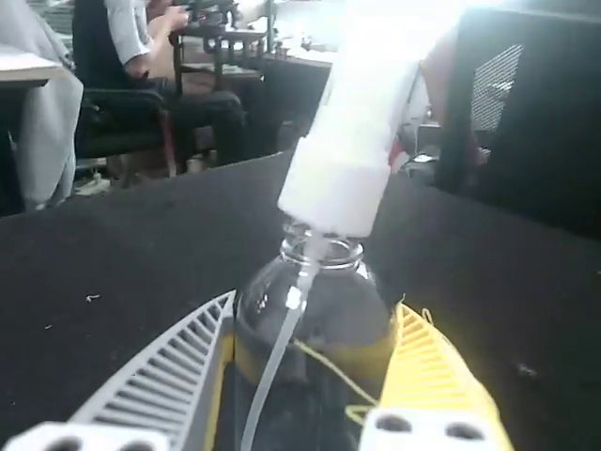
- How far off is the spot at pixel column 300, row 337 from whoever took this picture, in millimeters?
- around 103 millimeters
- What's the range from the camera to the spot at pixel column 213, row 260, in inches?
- around 12 inches
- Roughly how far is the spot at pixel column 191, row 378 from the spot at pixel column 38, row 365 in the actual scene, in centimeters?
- around 16 centimeters
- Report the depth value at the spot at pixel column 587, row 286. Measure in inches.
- around 13 inches
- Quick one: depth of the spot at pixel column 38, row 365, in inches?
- around 8 inches
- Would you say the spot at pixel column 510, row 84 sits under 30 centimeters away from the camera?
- no
